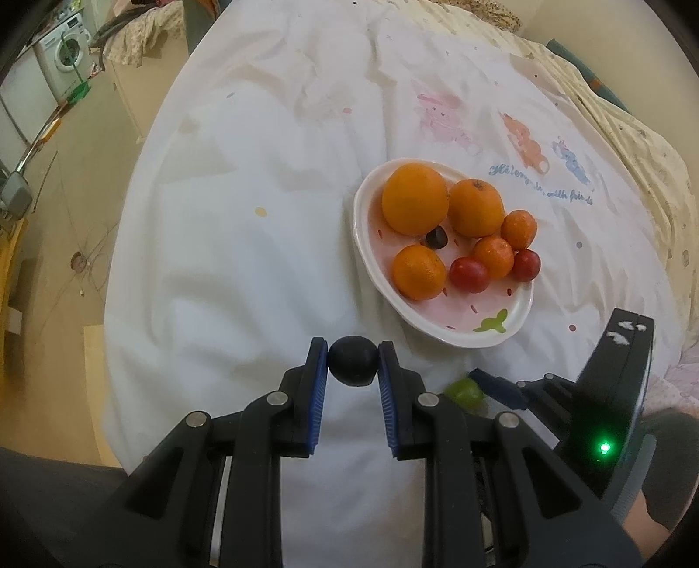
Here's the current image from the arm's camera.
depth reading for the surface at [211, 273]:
17 cm.
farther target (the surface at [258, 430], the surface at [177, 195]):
The surface at [177, 195].
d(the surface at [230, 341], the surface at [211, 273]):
5 cm.
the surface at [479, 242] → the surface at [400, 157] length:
12 cm.
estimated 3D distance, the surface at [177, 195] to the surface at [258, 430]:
21 cm.
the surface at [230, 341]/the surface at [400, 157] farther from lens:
The surface at [400, 157].
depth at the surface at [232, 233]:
18 cm.
